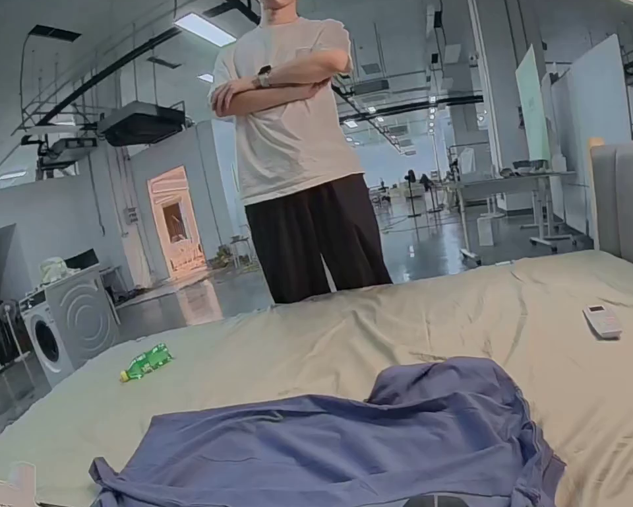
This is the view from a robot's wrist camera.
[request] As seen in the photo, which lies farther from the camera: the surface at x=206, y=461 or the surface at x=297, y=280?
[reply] the surface at x=297, y=280
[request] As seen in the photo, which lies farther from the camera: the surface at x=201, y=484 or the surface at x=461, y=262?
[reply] the surface at x=461, y=262
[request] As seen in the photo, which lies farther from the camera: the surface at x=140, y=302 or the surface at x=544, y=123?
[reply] the surface at x=140, y=302
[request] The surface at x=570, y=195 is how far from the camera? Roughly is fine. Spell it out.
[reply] three hundred forty centimetres
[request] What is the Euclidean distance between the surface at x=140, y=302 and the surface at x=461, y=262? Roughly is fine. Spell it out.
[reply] five hundred sixty-five centimetres
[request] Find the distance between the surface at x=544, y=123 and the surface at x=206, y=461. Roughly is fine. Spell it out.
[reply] four hundred ten centimetres
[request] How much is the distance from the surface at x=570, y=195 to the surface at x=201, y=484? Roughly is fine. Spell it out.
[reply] four hundred twenty-three centimetres
